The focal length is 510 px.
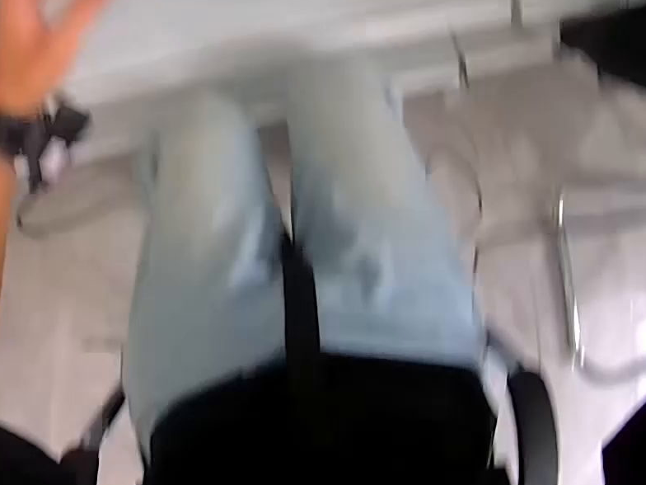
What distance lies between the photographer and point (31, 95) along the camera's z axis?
0.279m

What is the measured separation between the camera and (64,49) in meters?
0.269

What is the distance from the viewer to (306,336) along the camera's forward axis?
1.517 ft

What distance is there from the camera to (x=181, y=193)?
21.44 inches

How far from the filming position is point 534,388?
48.1 cm

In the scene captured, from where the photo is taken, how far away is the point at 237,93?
568 millimetres

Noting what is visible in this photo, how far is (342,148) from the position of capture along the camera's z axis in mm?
537

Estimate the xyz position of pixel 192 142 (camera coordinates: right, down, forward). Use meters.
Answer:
(-0.150, -0.115, 0.560)

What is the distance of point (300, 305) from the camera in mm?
482

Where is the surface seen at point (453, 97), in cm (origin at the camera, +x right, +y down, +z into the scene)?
(29.3, -29.3, 104.1)

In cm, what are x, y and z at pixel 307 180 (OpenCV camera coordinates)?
(-1.8, -6.9, 56.8)

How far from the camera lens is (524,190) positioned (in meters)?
1.141
